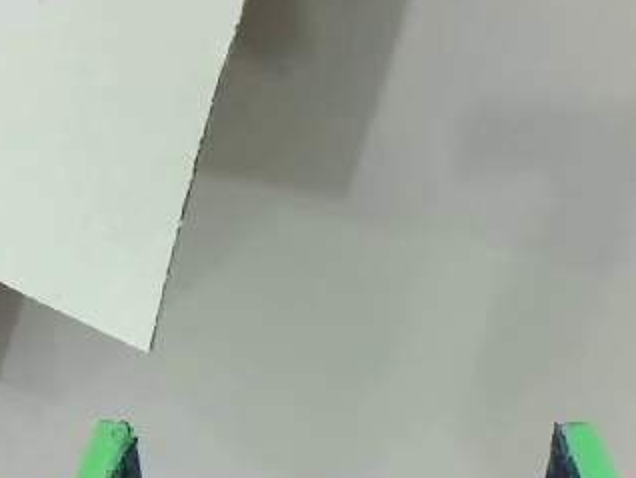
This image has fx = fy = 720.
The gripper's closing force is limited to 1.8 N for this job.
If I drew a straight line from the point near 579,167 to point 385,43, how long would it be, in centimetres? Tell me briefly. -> Straight line: 11.0 centimeters.
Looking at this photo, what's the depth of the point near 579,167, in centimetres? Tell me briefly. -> Somewhere near 32.7 centimeters.
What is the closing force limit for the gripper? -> 1.8 N
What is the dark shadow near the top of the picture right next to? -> The edge of the white panel
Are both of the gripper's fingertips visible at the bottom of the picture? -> Yes, both fingertips can be seen along the bottom edge.
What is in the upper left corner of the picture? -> A flat white panel or sheet
